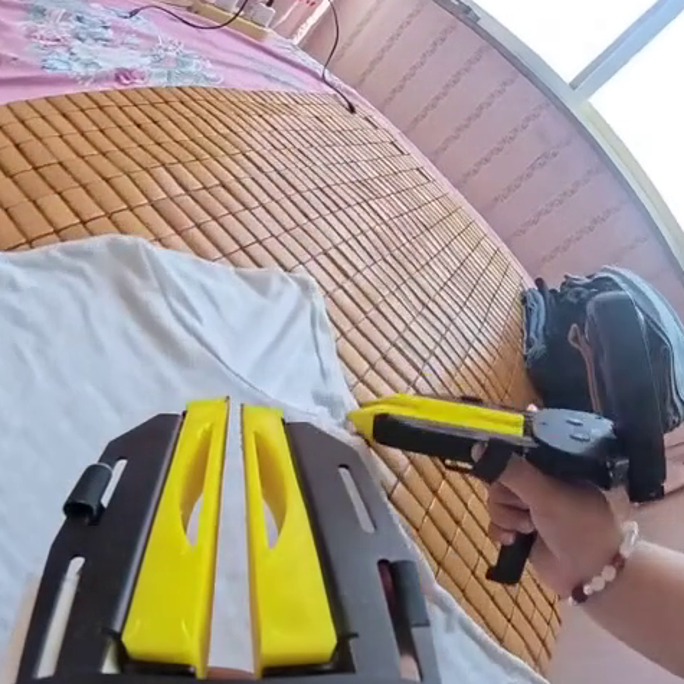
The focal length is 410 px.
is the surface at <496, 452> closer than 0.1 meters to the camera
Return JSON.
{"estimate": false}
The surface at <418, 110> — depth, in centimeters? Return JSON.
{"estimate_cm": 128.5}
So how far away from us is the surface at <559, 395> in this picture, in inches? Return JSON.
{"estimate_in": 23.4}
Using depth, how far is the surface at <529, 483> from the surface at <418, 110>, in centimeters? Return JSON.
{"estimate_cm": 137.9}
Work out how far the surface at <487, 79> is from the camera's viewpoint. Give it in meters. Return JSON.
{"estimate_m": 1.172}
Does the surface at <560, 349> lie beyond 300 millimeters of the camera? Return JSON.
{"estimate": true}
